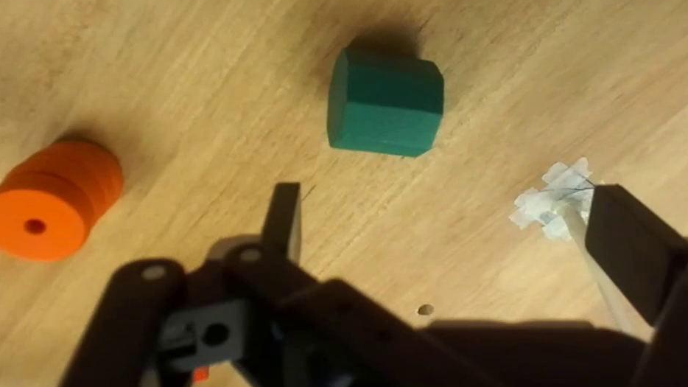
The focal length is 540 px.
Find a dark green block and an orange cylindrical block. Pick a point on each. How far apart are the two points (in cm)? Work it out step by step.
Dark green block: at (385, 95), depth ≈ 19.6 cm
Orange cylindrical block: at (57, 191), depth ≈ 19.8 cm
Difference in the image plane ≈ 12.5 cm
Depth difference = 19.8 - 19.6 = 0.2 cm
Straight-line distance = √(difference in the image plane² + depth difference²) = √(12.5² + 0.2²) = 12.5 cm
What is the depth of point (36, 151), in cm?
23.2
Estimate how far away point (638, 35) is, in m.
0.23
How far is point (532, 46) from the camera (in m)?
0.23
